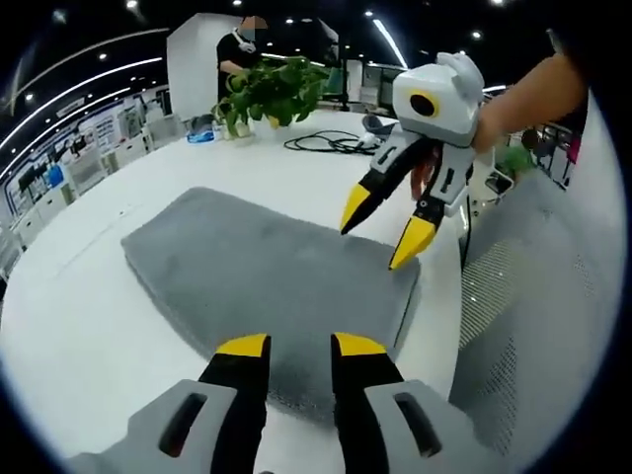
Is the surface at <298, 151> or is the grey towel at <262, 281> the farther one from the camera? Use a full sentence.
Comparing the grey towel at <262, 281> and the surface at <298, 151>, the more distant object is the surface at <298, 151>.

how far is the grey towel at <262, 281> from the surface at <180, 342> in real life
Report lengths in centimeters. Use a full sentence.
The distance from the surface at <180, 342> to the grey towel at <262, 281> is 10.3 centimeters.

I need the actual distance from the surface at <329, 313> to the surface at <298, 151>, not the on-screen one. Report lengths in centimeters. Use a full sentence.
The surface at <329, 313> and the surface at <298, 151> are 48.3 centimeters apart.

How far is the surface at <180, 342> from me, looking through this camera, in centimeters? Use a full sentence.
From the lens, the surface at <180, 342> is about 14.9 centimeters away.

